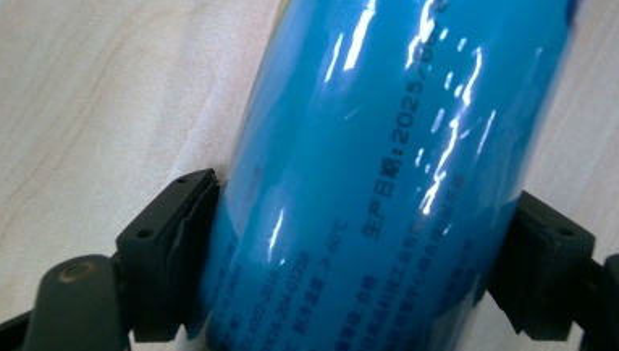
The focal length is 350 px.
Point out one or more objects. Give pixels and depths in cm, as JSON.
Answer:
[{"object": "blue tube", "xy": [378, 160], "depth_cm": 5.6}]

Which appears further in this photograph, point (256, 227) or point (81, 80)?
point (81, 80)

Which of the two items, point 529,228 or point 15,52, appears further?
point 15,52

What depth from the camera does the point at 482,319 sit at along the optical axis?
120 mm

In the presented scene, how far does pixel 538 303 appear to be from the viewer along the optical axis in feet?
0.229

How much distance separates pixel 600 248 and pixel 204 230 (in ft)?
0.429

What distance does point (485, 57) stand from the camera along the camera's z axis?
0.054 metres

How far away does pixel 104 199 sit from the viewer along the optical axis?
100 millimetres

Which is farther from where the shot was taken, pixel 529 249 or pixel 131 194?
pixel 131 194

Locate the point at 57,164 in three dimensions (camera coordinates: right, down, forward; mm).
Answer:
(-72, -3, 98)

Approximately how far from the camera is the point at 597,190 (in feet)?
0.391

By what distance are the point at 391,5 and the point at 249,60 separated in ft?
0.185

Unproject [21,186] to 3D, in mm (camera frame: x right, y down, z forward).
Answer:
(-82, 3, 97)

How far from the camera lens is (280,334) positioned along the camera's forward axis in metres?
0.061

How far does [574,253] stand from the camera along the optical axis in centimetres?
6.7

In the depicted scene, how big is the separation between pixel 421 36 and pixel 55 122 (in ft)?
0.323

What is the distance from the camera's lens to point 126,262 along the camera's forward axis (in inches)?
2.54

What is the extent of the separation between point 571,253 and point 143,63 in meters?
0.111
